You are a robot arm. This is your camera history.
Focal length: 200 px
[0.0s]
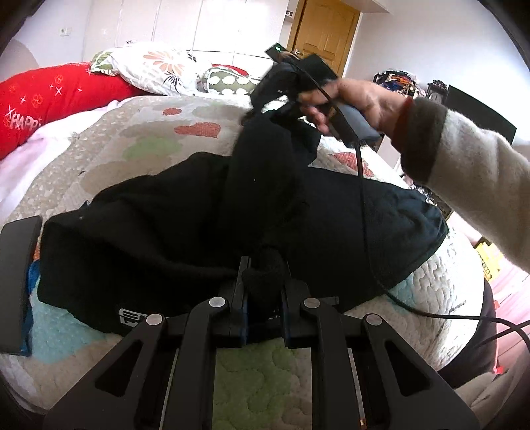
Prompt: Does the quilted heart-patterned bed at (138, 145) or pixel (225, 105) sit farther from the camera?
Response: pixel (225, 105)

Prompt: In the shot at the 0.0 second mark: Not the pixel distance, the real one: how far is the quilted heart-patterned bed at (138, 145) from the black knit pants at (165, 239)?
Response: approximately 22.7 cm

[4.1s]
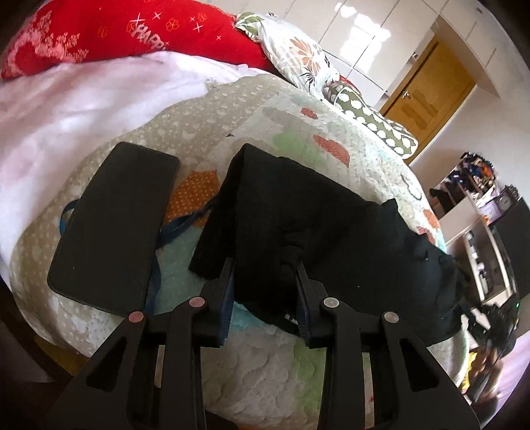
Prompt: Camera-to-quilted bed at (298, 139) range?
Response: approximately 34.0 cm

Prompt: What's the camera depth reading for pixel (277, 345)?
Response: approximately 13.1 cm

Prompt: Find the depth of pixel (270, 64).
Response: approximately 57.1 cm

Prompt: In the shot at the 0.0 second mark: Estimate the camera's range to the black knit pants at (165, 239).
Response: approximately 13.3 cm

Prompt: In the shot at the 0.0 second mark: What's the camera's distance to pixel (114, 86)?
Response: approximately 43.4 cm

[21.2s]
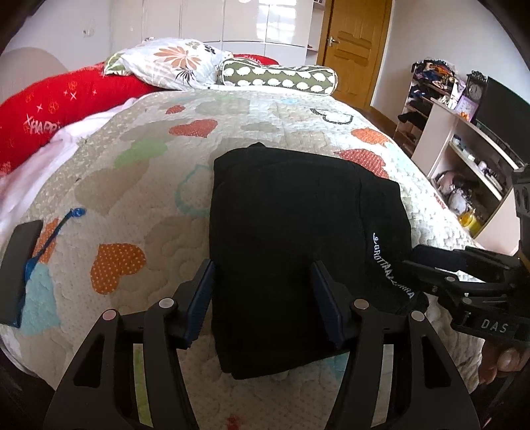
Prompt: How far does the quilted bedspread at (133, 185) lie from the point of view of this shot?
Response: approximately 21.6 cm

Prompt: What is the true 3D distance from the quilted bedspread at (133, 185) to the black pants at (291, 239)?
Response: approximately 20.7 cm

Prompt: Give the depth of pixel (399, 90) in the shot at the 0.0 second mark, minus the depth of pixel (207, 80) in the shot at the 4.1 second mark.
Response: 102.7 cm

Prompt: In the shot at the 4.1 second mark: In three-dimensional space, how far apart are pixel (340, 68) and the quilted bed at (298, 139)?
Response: approximately 196.4 cm

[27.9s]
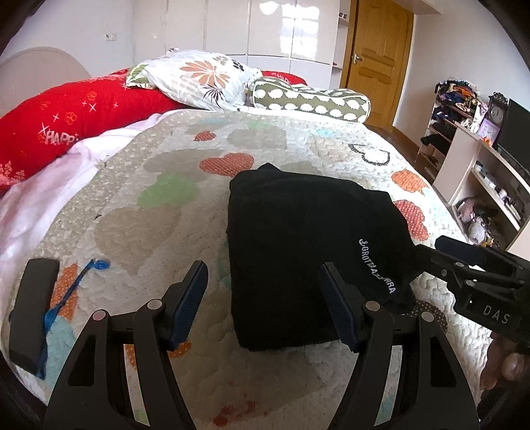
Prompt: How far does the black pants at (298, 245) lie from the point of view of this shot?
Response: approximately 16.1 cm

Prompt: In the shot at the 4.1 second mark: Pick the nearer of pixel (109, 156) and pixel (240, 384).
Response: pixel (240, 384)

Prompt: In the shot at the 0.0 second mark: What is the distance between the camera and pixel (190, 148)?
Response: approximately 28.1 cm

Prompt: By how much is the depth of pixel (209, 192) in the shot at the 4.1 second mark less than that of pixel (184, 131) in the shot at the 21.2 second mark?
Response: 13.3 cm

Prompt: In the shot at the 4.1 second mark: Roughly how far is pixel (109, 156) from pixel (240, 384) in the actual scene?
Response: approximately 22.2 cm

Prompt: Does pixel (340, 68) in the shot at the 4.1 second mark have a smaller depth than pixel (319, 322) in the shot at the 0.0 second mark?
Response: no

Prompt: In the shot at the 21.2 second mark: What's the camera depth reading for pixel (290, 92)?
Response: approximately 57.3 cm

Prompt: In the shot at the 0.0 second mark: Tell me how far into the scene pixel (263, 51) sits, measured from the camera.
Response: approximately 162.0 cm

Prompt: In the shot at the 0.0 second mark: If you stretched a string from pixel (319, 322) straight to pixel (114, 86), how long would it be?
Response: approximately 78.1 cm

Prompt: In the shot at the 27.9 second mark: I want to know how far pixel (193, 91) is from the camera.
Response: approximately 51.3 cm

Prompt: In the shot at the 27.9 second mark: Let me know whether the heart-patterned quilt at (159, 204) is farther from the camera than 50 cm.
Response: no

